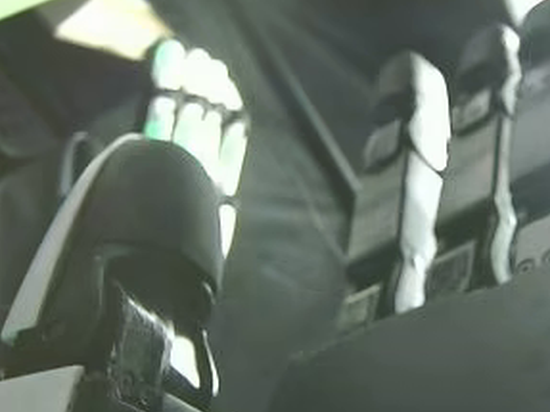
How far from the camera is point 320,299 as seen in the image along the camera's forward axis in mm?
903

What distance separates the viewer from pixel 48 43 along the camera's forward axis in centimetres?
63.2

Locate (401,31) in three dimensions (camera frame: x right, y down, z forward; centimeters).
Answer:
(19.0, -26.9, 94.8)

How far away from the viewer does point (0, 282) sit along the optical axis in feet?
2.511

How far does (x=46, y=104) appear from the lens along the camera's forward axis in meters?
0.631

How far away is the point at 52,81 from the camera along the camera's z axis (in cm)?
63.2

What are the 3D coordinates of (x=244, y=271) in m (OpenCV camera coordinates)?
(-0.038, 0.086, 0.870)

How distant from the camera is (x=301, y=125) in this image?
913mm

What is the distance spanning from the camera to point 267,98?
0.893 meters

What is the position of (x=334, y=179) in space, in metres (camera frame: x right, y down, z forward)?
(0.085, -0.039, 0.924)

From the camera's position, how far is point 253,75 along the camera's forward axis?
2.906ft

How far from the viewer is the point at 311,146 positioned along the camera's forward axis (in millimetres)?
917
